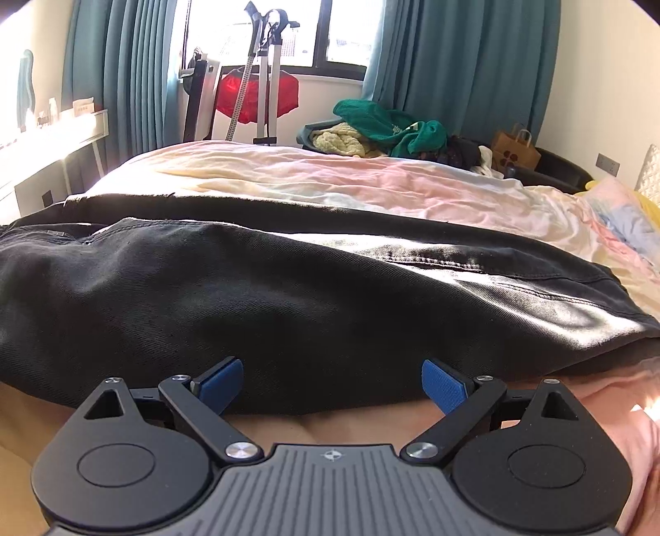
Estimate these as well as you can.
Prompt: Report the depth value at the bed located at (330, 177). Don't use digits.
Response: Five hundred thirty millimetres

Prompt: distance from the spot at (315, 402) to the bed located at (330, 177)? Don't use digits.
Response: Four hundred forty-three millimetres

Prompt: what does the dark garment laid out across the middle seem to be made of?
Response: denim or a similar heavy fabric

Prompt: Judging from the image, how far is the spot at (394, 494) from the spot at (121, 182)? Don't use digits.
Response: Five hundred eighty-five millimetres

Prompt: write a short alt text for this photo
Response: a gripper reaches towards a pair of dark trousers spread out on a bed in a sunlit bedroom.

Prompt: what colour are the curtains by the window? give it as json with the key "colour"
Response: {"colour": "teal"}

